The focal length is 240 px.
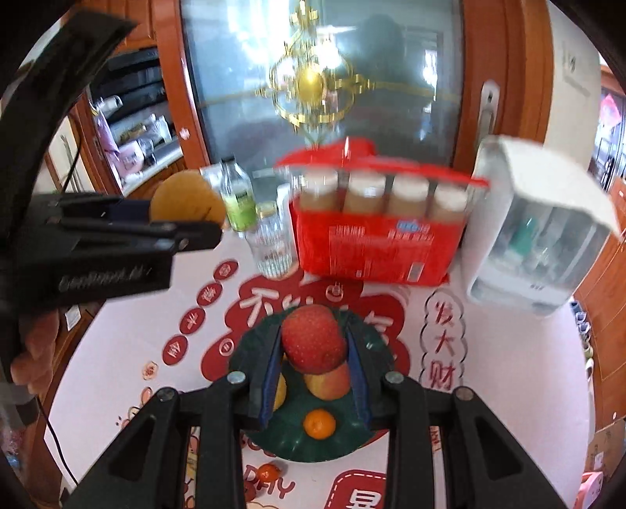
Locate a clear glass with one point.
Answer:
(274, 251)

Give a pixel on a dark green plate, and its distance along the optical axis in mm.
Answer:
(376, 345), 327 mm

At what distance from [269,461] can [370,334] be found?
236 mm

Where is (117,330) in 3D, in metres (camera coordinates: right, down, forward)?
(-0.434, 0.134, 0.384)

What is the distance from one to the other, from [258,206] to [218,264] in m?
0.16

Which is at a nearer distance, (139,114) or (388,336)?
(388,336)

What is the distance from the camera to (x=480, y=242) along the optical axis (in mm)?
318

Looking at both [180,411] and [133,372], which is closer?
[180,411]

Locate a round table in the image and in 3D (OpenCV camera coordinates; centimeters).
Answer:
[489,392], at (27.6, 19.2, 26.2)

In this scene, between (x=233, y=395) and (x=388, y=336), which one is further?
(x=388, y=336)

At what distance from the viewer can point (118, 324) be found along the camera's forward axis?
39.6 centimetres

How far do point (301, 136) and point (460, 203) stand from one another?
353 millimetres

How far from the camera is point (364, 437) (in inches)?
9.26

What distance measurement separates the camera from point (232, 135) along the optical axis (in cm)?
50.1

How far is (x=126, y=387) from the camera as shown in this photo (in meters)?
0.30

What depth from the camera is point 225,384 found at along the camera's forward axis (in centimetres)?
7.3

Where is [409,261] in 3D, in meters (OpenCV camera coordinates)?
(0.158, -0.013, 0.373)

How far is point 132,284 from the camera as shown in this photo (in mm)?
68

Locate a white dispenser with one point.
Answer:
(540,235)

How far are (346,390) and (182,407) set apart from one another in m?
0.25

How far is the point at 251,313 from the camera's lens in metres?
0.41

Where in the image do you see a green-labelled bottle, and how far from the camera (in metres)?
[239,204], 0.494 metres
